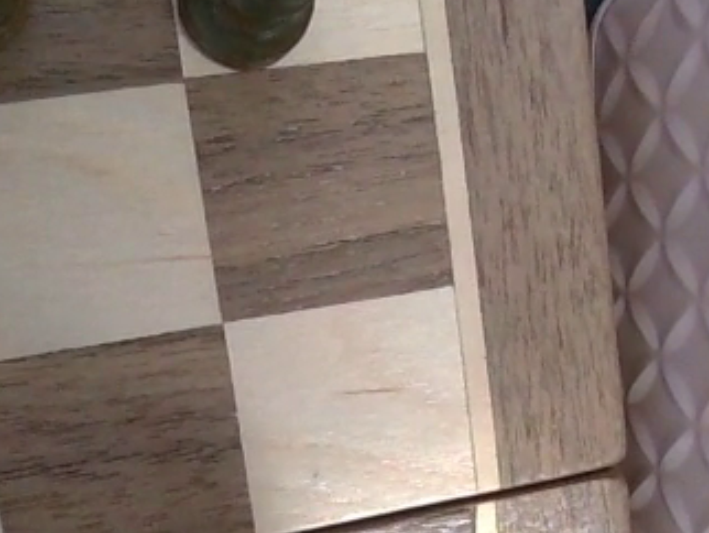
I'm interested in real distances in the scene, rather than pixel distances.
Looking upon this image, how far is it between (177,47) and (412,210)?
0.035 meters

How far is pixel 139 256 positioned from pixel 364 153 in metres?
0.031

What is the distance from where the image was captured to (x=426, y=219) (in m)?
0.113

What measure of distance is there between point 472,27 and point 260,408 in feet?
0.180

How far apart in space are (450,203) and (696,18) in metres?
0.039

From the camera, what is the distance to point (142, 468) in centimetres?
10.3

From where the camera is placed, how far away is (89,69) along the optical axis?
101 millimetres

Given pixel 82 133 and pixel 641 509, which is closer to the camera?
pixel 82 133

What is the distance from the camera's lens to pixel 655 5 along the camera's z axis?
0.415ft

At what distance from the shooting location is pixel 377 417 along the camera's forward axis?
112mm

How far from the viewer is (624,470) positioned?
123 mm

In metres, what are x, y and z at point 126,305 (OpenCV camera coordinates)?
(-0.027, 0.005, 0.102)

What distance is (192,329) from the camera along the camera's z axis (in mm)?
105

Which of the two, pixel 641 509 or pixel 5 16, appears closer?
pixel 5 16

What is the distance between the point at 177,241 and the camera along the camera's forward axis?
104mm

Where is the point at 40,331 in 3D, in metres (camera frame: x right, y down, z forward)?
(-0.037, 0.008, 0.100)

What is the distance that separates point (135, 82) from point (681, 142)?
0.071 metres

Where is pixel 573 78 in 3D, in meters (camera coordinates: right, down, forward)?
(0.028, -0.024, 0.118)

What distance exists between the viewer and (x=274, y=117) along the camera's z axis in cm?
10.7
